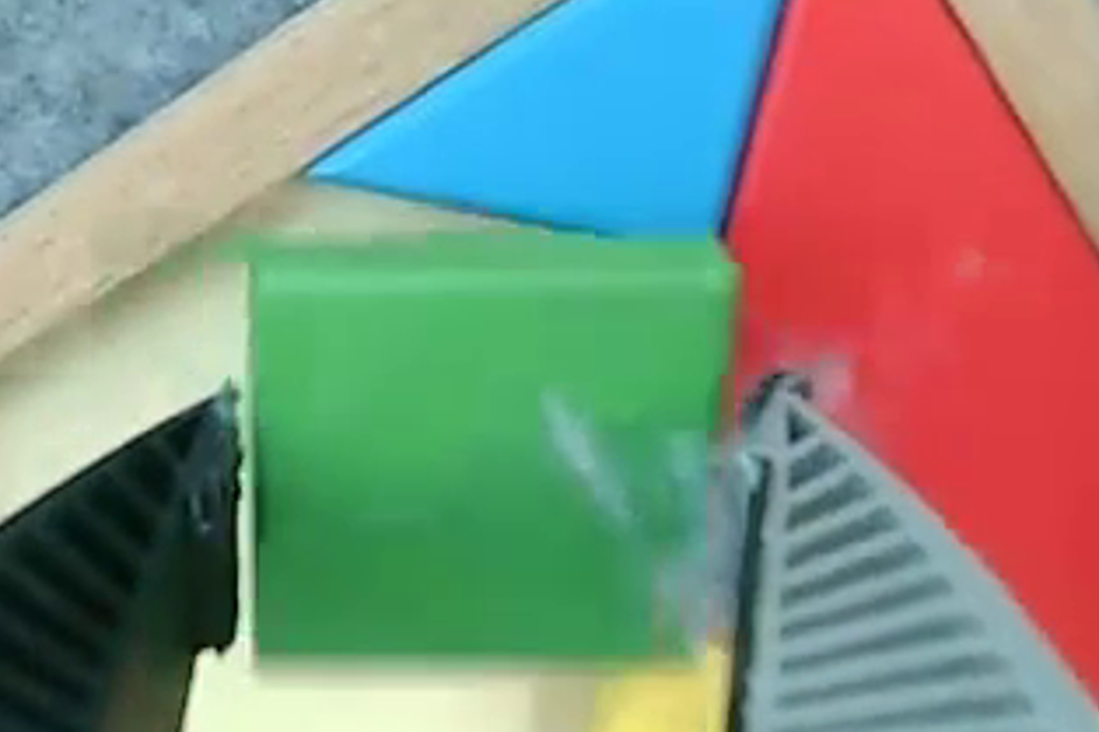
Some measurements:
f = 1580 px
> How broad is the green square at (481,408)?
0.036 m wide.
> i need the depth for the green square at (481,408)
It's about 0.123 m away.
